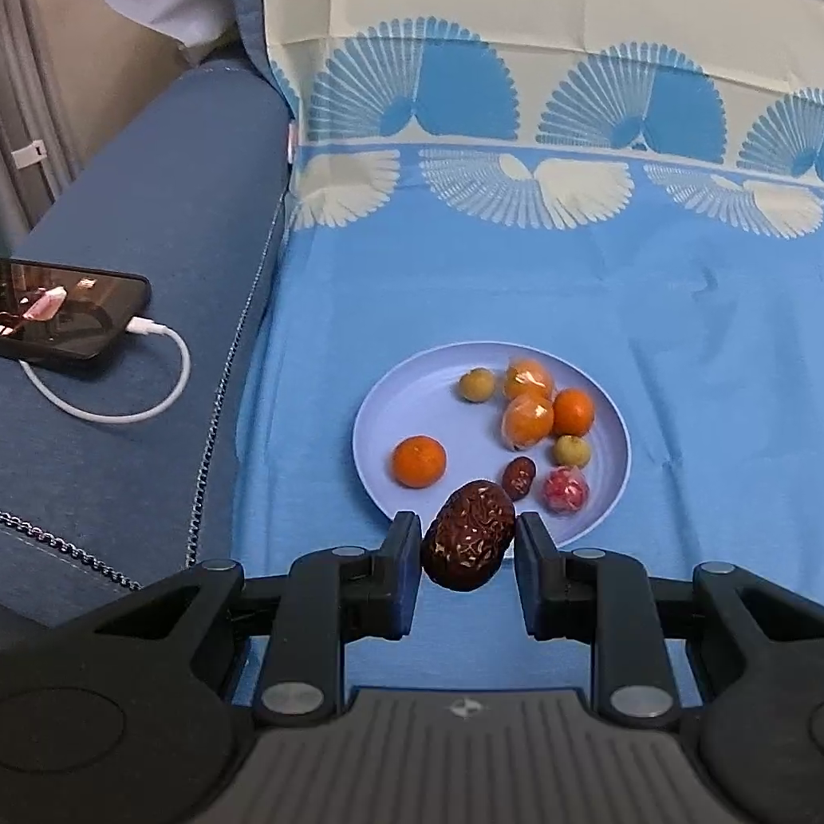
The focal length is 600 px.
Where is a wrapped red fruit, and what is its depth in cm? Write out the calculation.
Position in the image: (566, 490)
Edges: (565, 466), (565, 515)
Size in pixels = 515 - 466 = 49 px
Real size ≈ 3.3 cm
Distance = focal length · real size / size in pixels = 600 · 3.3 / 49 = 40.4 cm
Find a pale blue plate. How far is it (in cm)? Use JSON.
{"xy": [401, 408], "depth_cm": 45.2}
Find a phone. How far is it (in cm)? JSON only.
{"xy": [38, 306], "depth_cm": 28.1}
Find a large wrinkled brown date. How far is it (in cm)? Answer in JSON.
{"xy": [469, 546], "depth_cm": 12.9}
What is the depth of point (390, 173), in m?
0.703
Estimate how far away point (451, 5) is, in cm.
60.9
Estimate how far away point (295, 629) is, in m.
0.076
